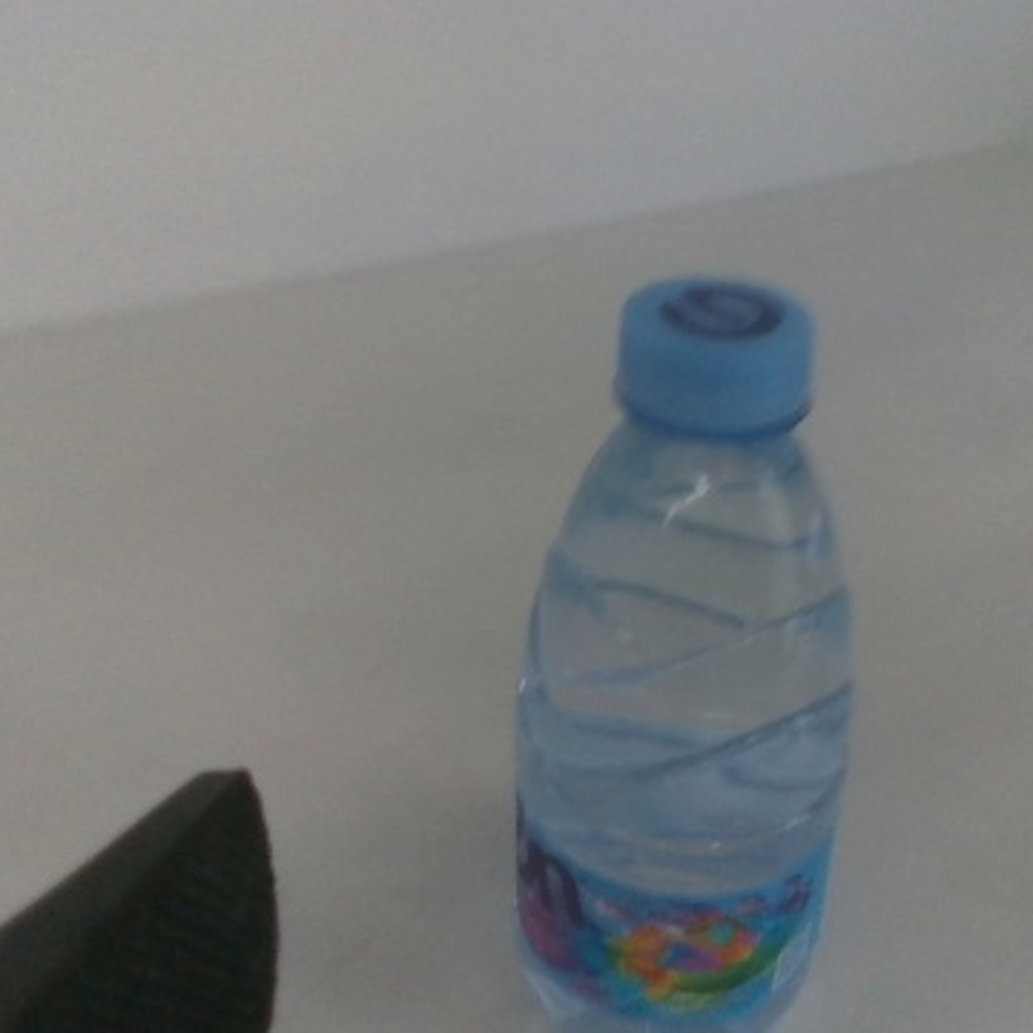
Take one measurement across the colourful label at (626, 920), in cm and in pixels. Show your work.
Real size: about 6.0 cm
Edge pixels: (519, 911), (817, 936)
Apparent size = sqrt((817 - 519)^2 + (936 - 911)^2) = 299 px
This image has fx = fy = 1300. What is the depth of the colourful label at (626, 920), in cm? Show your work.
Depth = focal length * real size / apparent size = 1300 * 6.0 / 299 = 26.1 cm
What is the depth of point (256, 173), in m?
0.564
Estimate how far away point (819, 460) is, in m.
0.514
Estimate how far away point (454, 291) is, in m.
0.634
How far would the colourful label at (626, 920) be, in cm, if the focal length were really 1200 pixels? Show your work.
Depth = focal length * real size / apparent size = 1200 * 6.0 / 299 = 24.1 cm
